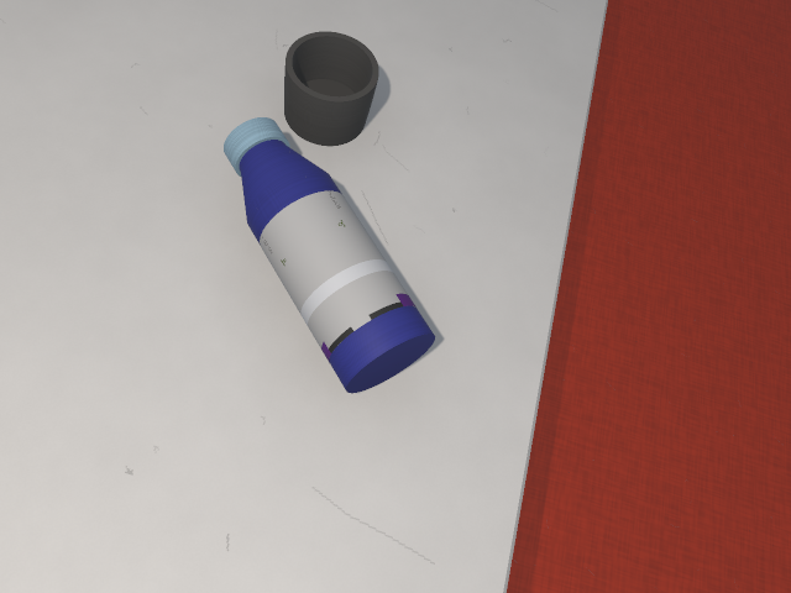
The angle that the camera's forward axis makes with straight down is 30 degrees.
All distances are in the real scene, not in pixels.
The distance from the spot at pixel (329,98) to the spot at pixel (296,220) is 82 mm.
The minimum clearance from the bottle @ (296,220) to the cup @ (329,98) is 19 mm.
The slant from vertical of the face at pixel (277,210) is 51 degrees.
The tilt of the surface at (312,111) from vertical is 2 degrees.
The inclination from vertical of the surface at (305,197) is 87 degrees.
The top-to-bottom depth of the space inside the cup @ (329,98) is 31 mm.
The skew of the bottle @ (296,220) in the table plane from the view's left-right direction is 58 degrees.
